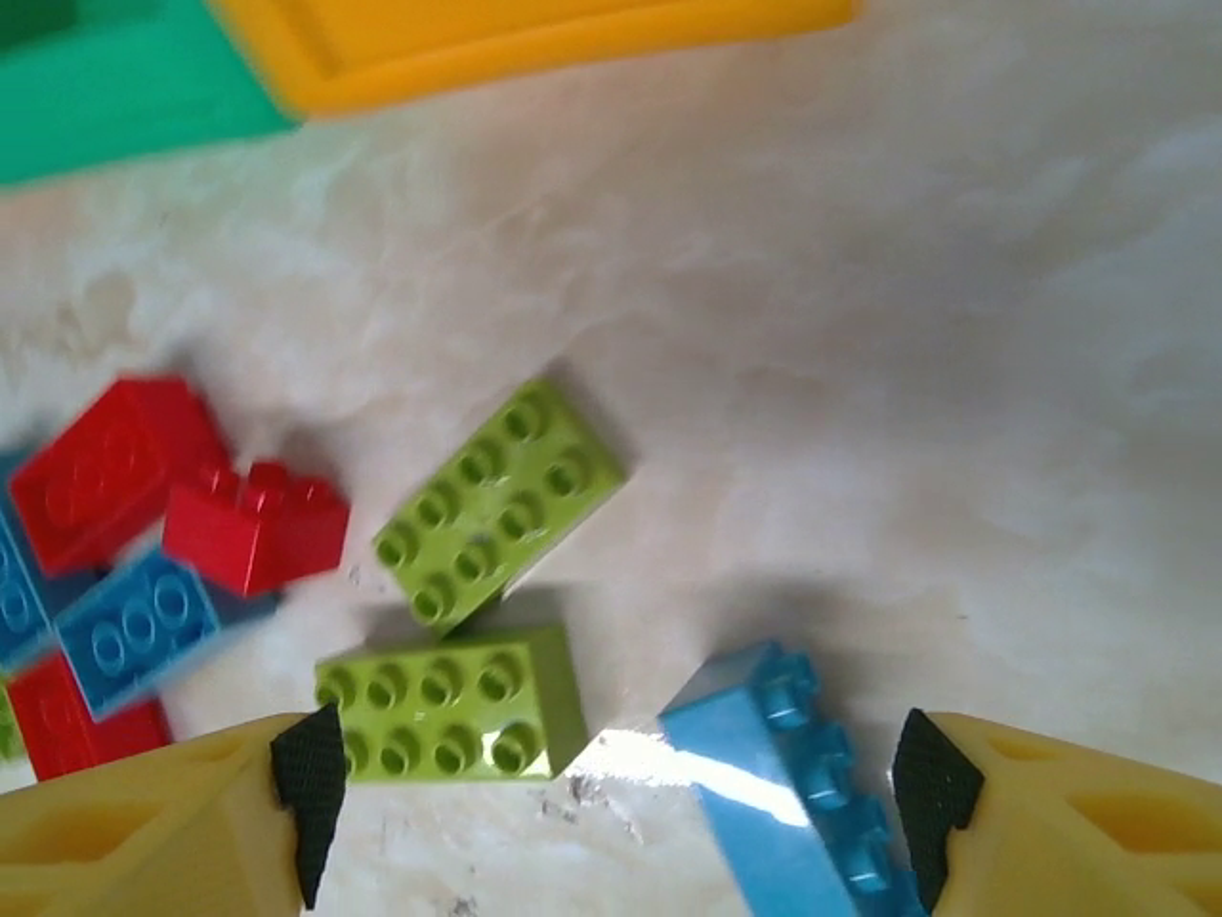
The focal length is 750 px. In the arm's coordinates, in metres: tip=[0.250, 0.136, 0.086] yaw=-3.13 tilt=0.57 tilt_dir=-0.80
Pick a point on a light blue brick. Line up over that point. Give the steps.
Light blue brick: pixel (793, 767)
Where the gripper would land: (756, 611)
Error right in the picture ≈ 0.013 m
Error up in the picture ≈ -0.022 m
Picture right, in the arm's axes = (cos(yaw), sin(yaw)) = (cos(-3.13), sin(-3.13)) = (-1.000, -0.012)
Picture up, in the arm's axes = (-sin(yaw), cos(yaw)) = (0.012, -1.000)
Move = error right * picture right + error up * picture up = 0.013 * (-1.000, -0.012) + (-0.022) * (0.012, -1.000) = (-0.013, 0.022) m
Goal = tip + move = (0.250, 0.136) + (-0.013, 0.022) = (0.237, 0.158) m
Length of the move = sqrt((-0.013)^2 + 0.022^2) = 0.026 m
Lined up already (within 0.02 m)? 0.026 >= 0.02, so no
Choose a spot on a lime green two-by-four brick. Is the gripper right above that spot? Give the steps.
Lime green two-by-four brick: pixel (449, 703)
Where the gripper would land: (756, 611)
Error right in the picture ≈ -0.065 m
Error up in the picture ≈ -0.022 m
Picture right, in the arm's axes = (cos(yaw), sin(yaw)) = (cos(-3.13), sin(-3.13)) = (-1.000, -0.012)
Picture up, in the arm's axes = (-sin(yaw), cos(yaw)) = (0.012, -1.000)
Move = error right * picture right + error up * picture up = -0.065 * (-1.000, -0.012) + (-0.022) * (0.012, -1.000) = (0.065, 0.023) m
Goal = tip + move = (0.250, 0.136) + (0.065, 0.023) = (0.315, 0.159) m
Length of the move = sqrt(0.065^2 + 0.023^2) = 0.069 m
Lined up (within 0.02 m)? 0.069 >= 0.02, so no
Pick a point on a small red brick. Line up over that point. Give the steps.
Small red brick: pixel (254, 526)
Where the gripper would land: (756, 611)
Error right in the picture ≈ -0.112 m
Error up in the picture ≈ 0.018 m
Picture right, in the arm's axes = (cos(yaw), sin(yaw)) = (cos(-3.13), sin(-3.13)) = (-1.000, -0.012)
Picture up, in the arm's axes = (-sin(yaw), cos(yaw)) = (0.012, -1.000)
Move = error right * picture right + error up * picture up = -0.112 * (-1.000, -0.012) + 0.018 * (0.012, -1.000) = (0.112, -0.017) m
Goal = tip + move = (0.250, 0.136) + (0.112, -0.017) = (0.362, 0.119) m
Length of the move = sqrt(0.112^2 + (-0.017)^2) = 0.113 m
Lined up already (within 0.02 m)? 0.113 >= 0.02, so no
